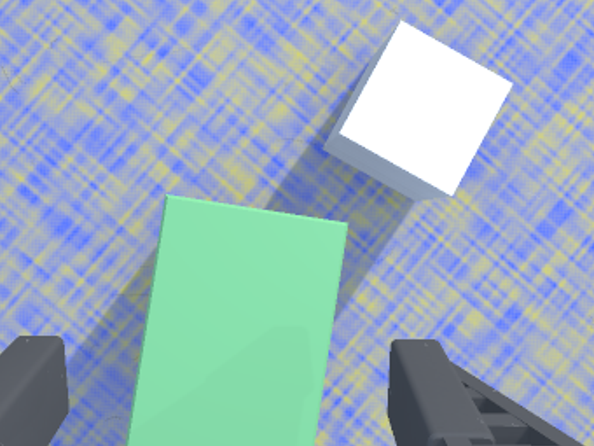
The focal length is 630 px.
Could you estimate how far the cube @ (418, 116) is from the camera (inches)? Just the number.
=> 7.7
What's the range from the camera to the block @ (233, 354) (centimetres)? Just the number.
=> 15.9
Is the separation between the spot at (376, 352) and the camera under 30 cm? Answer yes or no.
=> Yes.
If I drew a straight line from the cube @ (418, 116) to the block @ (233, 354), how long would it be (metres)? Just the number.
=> 0.093
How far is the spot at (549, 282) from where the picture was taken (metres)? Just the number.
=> 0.242
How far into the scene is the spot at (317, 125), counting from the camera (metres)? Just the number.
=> 0.234
